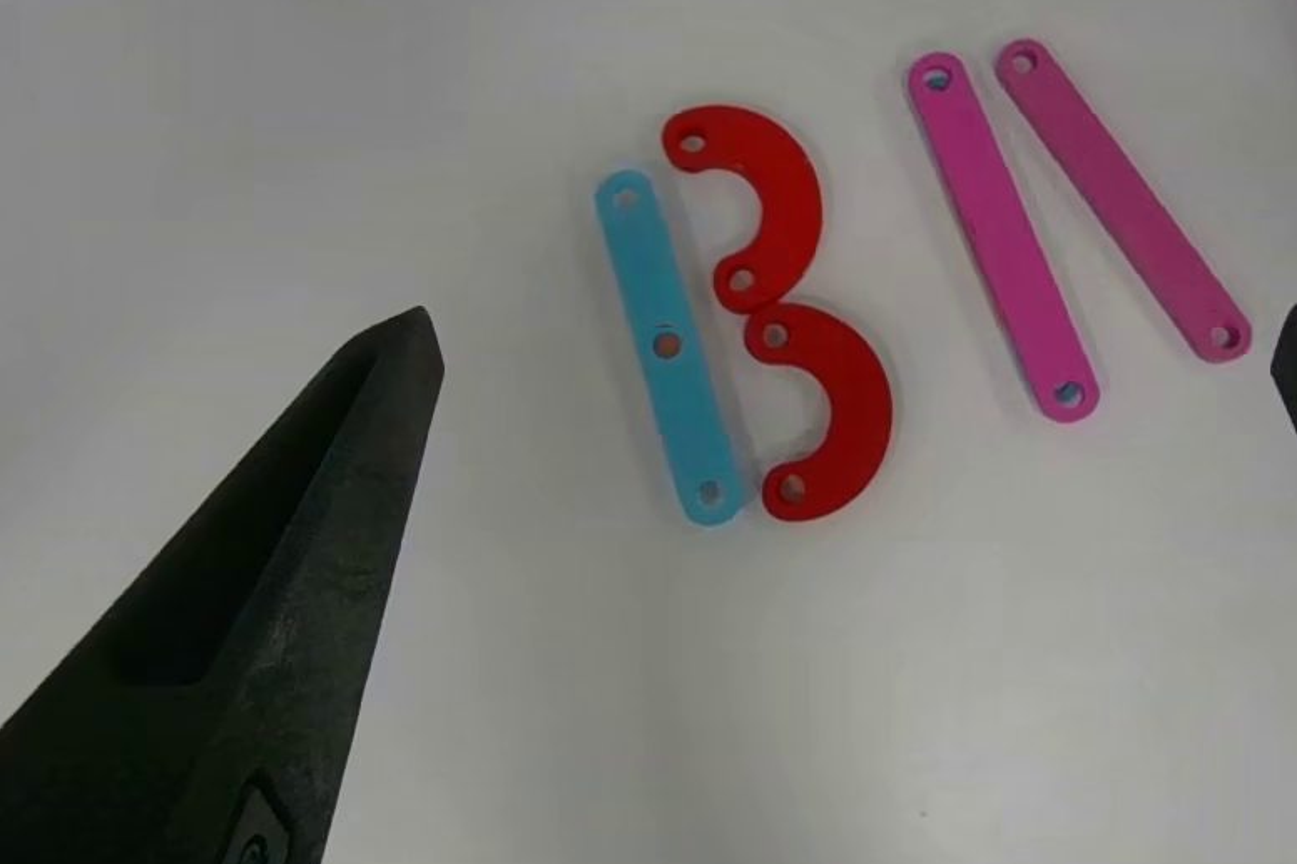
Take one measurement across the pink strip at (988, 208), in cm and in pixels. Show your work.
Real span ≈ 13.1 cm
Edges: (925, 56), (1077, 420)
Span in the image = √((1077 - 925)² + (420 - 56)²) = 394 px
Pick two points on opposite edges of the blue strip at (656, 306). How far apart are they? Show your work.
Real span ≈ 12.0 cm
Edges: (618, 175), (720, 524)
Span in the image = √((720 - 618)² + (524 - 175)²) = 364 px
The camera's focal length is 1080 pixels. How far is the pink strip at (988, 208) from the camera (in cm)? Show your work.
Depth = focal length · real span / span in the image = 1080 · 13.1 / 394 = 35.9 cm
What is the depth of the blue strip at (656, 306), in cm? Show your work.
Depth = focal length · real span / span in the image = 1080 · 12.0 / 364 = 35.6 cm
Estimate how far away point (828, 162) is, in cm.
36.7
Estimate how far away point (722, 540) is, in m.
0.354
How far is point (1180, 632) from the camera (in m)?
0.344
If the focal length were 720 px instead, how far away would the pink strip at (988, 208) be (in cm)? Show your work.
Depth = focal length · real span / span in the image = 720 · 13.1 / 394 = 23.9 cm
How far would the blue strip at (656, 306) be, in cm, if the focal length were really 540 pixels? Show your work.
Depth = focal length · real span / span in the image = 540 · 12.0 / 364 = 17.8 cm
